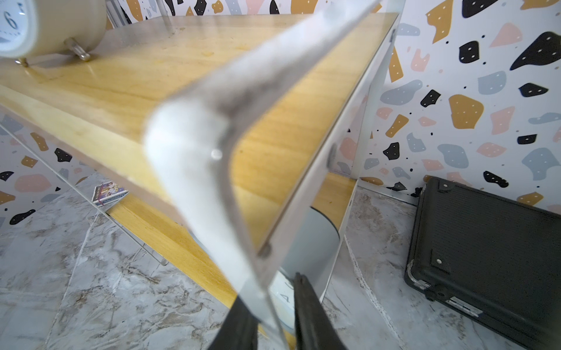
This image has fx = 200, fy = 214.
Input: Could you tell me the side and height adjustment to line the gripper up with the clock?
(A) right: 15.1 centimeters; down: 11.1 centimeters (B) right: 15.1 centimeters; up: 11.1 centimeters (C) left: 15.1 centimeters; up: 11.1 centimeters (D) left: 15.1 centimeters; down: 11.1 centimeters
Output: C
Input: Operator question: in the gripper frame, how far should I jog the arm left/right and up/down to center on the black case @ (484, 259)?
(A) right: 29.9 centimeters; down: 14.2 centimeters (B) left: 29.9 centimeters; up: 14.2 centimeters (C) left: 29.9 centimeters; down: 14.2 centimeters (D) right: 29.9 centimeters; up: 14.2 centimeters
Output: A
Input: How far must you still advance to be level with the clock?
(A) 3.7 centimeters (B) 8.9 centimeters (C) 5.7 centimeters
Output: B
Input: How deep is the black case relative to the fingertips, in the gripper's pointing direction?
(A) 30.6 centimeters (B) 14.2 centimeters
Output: B
